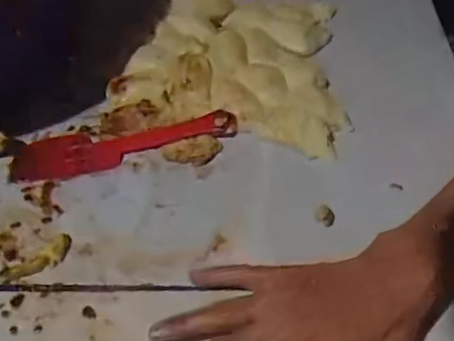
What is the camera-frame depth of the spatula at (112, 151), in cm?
48.8
